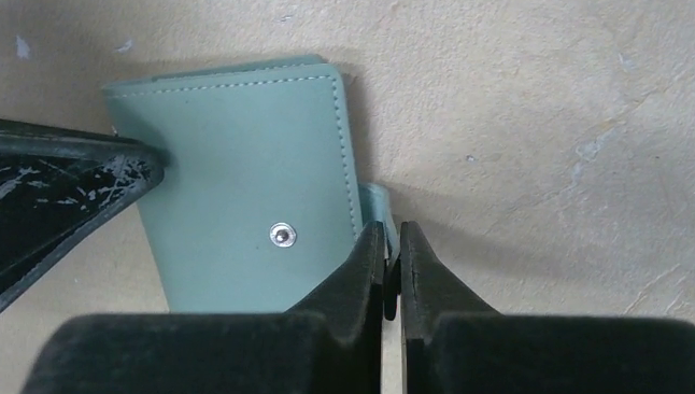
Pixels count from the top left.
From the surface at <331, 3> to the surface at <331, 151> it is forty-four millimetres.
The depth gap between the surface at <447, 285> and the farther surface at <628, 68> is thirty-three millimetres.
The nearer to the camera, of the surface at <641, 4> and the surface at <91, 126>, is the surface at <641, 4>.
